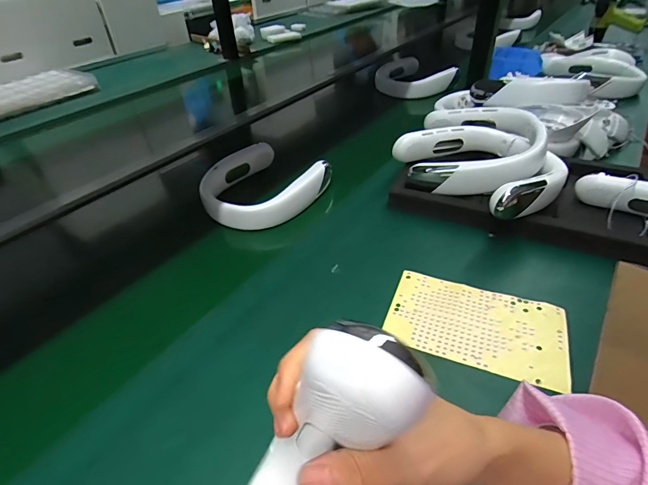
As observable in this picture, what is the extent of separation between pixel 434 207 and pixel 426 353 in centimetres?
24.7

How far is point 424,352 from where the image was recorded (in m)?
0.413

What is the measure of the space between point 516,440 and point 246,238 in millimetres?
476

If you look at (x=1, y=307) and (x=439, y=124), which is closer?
(x=439, y=124)

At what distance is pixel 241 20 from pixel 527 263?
5.114 ft

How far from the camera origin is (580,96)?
737 millimetres

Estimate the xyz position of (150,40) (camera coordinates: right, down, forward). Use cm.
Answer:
(-68.5, -79.5, 153.0)

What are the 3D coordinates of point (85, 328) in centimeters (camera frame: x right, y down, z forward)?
(-31.7, 11.4, 51.6)

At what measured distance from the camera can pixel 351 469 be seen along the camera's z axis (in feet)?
0.563

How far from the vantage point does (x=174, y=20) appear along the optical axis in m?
1.594

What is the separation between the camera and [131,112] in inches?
62.28

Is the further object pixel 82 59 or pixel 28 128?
pixel 82 59

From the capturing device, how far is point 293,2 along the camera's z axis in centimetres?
208.8

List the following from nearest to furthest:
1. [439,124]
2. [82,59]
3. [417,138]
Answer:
1. [417,138]
2. [439,124]
3. [82,59]

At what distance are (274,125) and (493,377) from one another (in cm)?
214.5

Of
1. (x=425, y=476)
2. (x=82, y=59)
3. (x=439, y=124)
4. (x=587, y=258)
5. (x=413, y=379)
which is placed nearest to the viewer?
(x=413, y=379)

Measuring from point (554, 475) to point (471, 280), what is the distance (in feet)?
1.183

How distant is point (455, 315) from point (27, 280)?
1737 millimetres

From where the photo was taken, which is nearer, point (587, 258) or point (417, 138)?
point (587, 258)

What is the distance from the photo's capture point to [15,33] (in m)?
1.227

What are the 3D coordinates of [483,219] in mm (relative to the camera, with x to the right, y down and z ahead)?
(227, -33, 551)

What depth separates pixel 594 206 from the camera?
0.570m

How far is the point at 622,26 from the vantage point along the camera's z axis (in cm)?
123.7
